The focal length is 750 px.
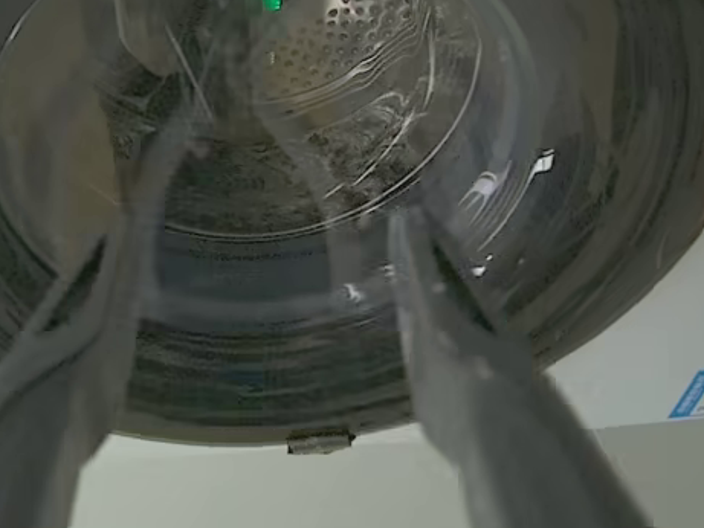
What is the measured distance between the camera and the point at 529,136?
43.4 cm

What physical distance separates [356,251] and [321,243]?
0.081ft

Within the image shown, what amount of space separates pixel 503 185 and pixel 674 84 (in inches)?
4.41

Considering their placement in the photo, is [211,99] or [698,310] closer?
[211,99]

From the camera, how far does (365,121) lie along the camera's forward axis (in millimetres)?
464

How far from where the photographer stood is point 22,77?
0.358m

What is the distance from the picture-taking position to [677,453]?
96.6 centimetres

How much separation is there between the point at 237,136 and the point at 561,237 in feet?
0.669

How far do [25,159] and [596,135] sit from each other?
0.312 m

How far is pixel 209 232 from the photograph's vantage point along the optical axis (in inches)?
19.88

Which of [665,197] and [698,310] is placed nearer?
[665,197]

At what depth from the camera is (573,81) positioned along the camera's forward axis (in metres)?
0.392

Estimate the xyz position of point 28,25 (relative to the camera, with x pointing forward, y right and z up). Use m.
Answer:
(0.332, -0.152, 0.113)

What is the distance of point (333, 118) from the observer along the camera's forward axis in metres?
0.460

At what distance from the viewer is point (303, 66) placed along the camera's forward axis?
42.7cm

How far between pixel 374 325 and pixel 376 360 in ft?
0.086

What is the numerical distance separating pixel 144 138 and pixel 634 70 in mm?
270

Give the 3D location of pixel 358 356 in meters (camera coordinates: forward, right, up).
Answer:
(0.532, 0.003, -0.062)

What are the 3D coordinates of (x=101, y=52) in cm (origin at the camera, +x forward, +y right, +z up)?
(38.0, -13.3, 11.3)

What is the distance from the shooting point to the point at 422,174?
491 mm
